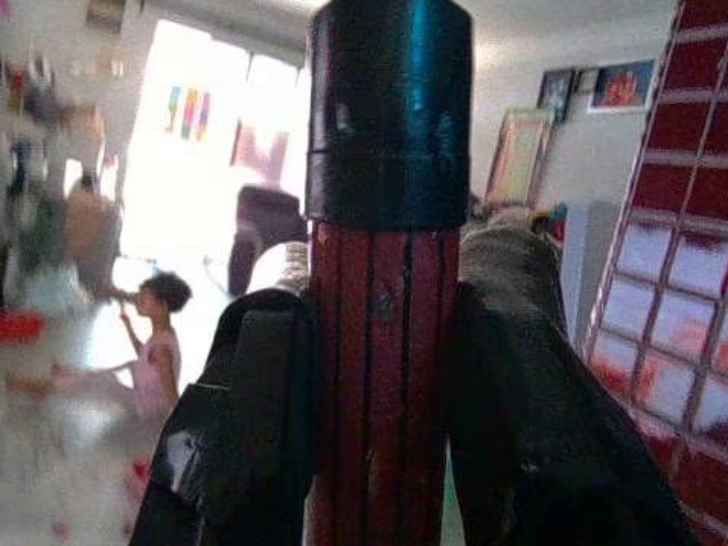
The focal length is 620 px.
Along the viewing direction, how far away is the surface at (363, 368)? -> 83mm from the camera.
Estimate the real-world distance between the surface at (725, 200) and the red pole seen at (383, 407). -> That's roughly 470mm.
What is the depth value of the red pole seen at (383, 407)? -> 84mm or so.
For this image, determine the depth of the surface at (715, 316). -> That's 460mm.
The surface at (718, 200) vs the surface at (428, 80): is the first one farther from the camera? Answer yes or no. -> Yes
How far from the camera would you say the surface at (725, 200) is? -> Depth: 466mm.
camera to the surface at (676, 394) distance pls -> The surface at (676, 394) sits about 477mm away.
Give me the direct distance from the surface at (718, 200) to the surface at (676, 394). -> Best guess: 147mm.
